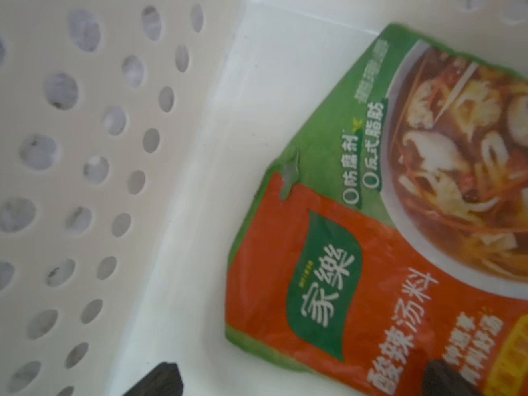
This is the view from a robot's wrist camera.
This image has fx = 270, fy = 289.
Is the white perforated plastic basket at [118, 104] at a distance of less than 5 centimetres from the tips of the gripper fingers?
No

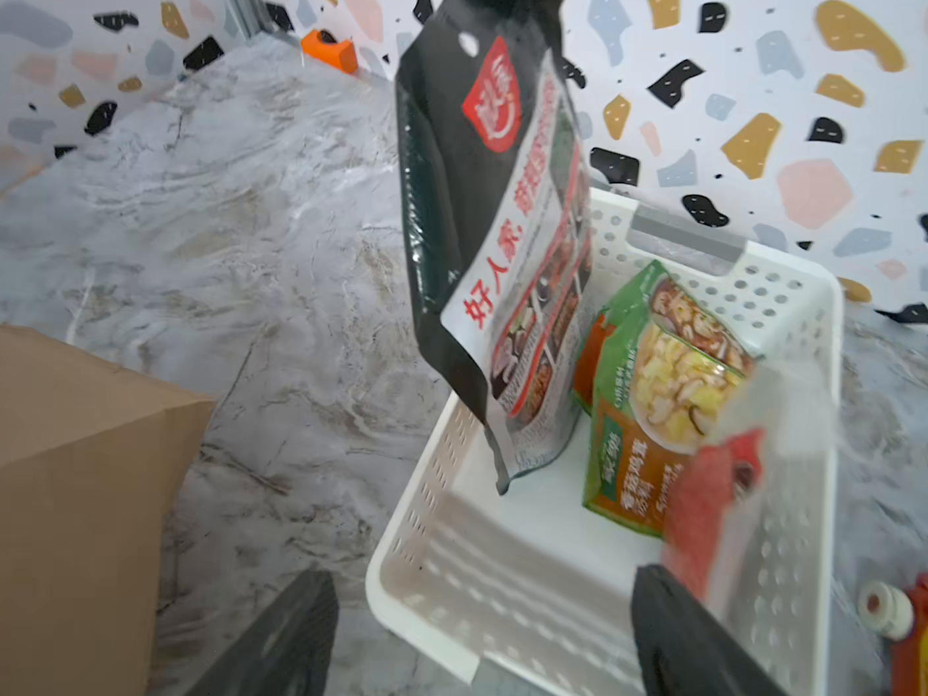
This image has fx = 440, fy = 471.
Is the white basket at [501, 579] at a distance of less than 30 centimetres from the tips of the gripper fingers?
Yes

